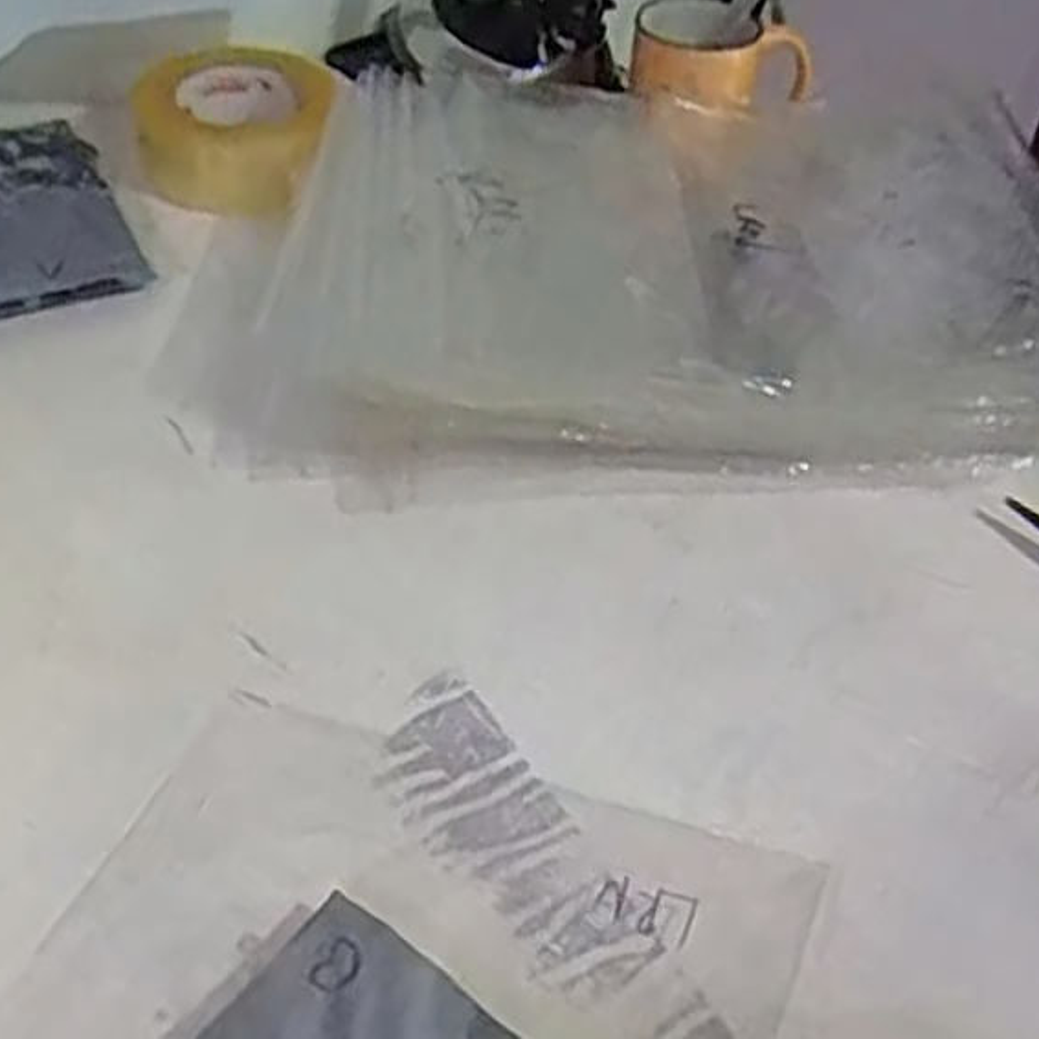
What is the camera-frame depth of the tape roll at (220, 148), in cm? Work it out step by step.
Opposite edges: (129, 98), (336, 98)
Real size across the view ≈ 13.2 cm
Size in pixels = 336 - 129 = 207 px
Focal length ≈ 1360 px
Distance = focal length * real size / size in pixels = 1360 * 13.2 / 207 = 86.7 cm
